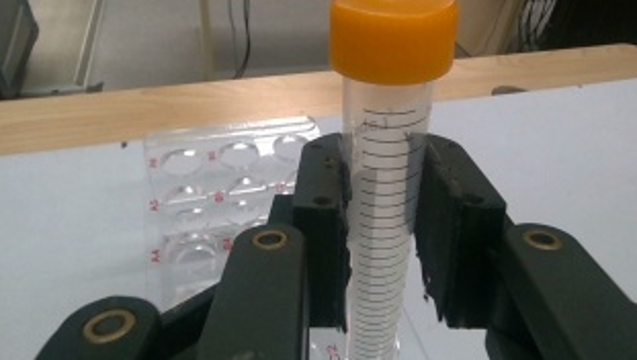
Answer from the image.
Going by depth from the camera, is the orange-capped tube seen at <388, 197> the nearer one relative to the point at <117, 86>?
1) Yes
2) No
1)
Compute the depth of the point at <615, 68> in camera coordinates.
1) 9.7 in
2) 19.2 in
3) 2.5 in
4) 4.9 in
2)
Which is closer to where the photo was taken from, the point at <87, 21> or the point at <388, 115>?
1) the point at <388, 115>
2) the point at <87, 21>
1)
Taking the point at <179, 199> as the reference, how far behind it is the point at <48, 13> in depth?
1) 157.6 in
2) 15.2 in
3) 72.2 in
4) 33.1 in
3)
